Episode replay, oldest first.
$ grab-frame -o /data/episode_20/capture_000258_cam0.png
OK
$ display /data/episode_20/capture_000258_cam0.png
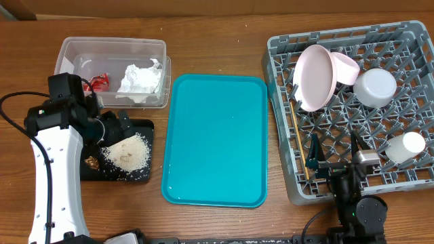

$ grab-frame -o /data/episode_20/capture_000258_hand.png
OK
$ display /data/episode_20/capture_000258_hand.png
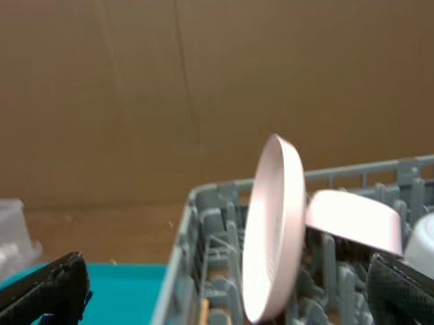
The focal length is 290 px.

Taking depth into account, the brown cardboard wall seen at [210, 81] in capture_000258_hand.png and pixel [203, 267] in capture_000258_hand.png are 337 millimeters apart.
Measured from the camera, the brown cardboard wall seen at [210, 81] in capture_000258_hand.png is 558 millimeters away.
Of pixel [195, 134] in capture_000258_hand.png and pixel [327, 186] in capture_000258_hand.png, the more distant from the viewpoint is pixel [195, 134] in capture_000258_hand.png.
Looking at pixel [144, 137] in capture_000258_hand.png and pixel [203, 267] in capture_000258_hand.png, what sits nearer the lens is pixel [203, 267] in capture_000258_hand.png.
